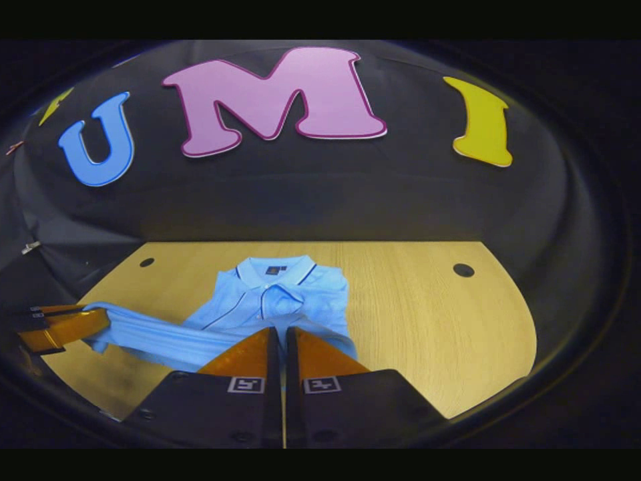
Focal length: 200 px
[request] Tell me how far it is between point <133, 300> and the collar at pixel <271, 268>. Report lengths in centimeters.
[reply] 40.5 centimeters
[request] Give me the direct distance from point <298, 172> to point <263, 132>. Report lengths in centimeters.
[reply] 11.7 centimeters
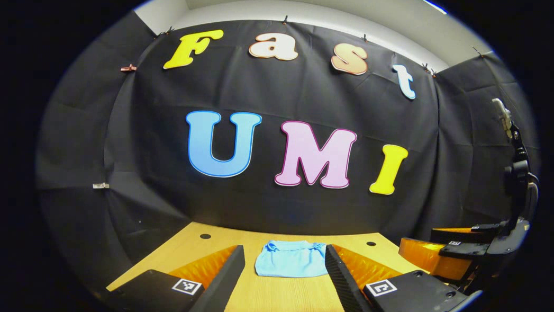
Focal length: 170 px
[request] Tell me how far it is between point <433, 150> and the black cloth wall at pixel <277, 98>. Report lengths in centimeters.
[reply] 97.8 centimeters
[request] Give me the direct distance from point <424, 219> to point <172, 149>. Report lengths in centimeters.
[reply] 144.3 centimeters
